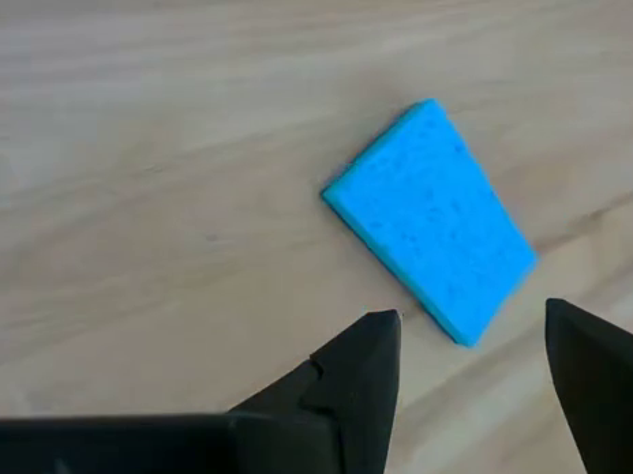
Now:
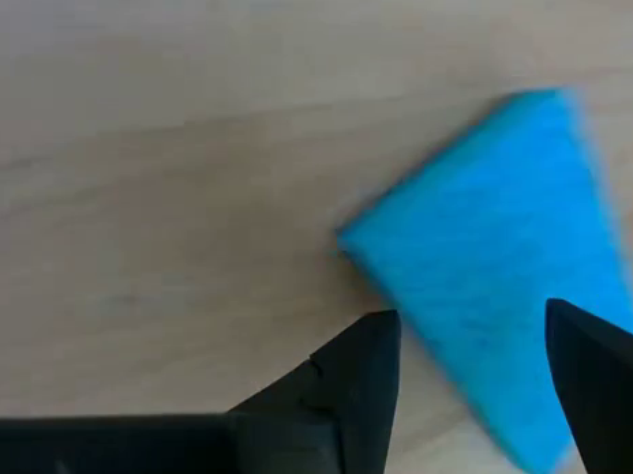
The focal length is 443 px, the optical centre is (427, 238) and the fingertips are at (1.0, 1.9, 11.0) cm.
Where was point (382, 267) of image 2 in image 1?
[353, 212]
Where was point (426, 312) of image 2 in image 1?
[386, 241]
